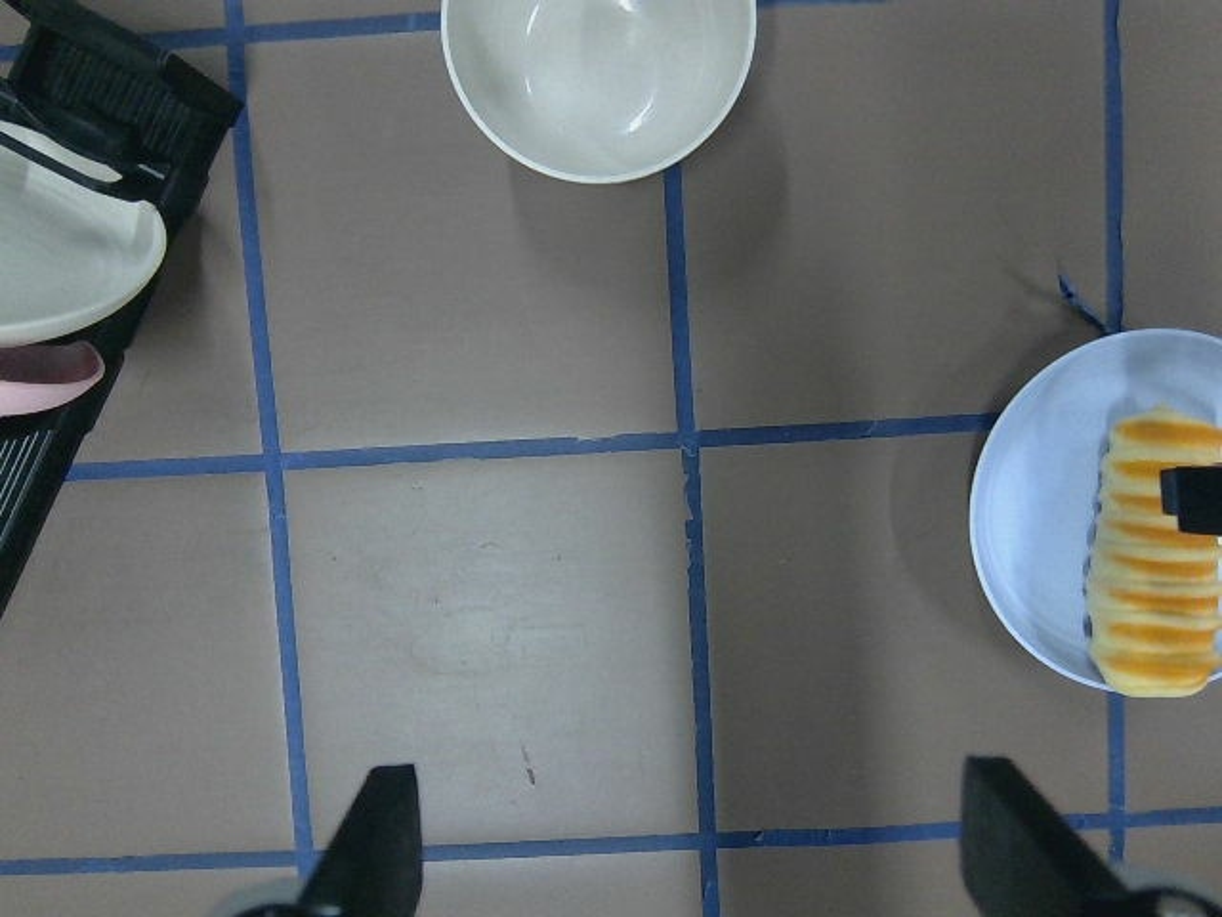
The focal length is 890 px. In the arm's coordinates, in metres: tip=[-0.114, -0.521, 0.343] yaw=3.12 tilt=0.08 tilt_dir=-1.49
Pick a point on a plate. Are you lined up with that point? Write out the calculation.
Plate: pixel (1033, 518)
Going straight down, the gripper lands at: (648, 539)
Error right in the image ≈ 0.220 m
Error up in the image ≈ 0.008 m
Image right, in the arm's axes = (cos(yaw), sin(yaw)) = (cos(3.12), sin(3.12)) = (-1.000, 0.022)
Image up, in the arm's axes = (-sin(yaw), cos(yaw)) = (-0.022, -1.000)
Move = error right × image right + error up × image up = 0.220 × (-1.000, 0.022) + 0.008 × (-0.022, -1.000) = (-0.220, -0.003) m
Goal = tip + move = (-0.114, -0.521) + (-0.220, -0.003) = (-0.334, -0.524) m
Length of the move = √((-0.220)² + (-0.003)²) = 0.220 m
Lined up (within 0.02 m)? 0.220 ≥ 0.02, so no
